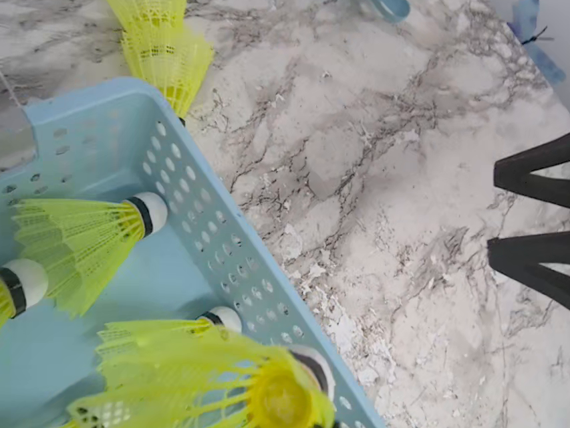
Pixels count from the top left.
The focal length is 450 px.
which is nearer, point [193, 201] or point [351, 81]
point [193, 201]
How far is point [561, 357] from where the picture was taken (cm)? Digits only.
42.8
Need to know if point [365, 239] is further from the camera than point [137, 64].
yes
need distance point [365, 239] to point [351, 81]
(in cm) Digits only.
15.5
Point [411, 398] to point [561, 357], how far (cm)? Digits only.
18.9
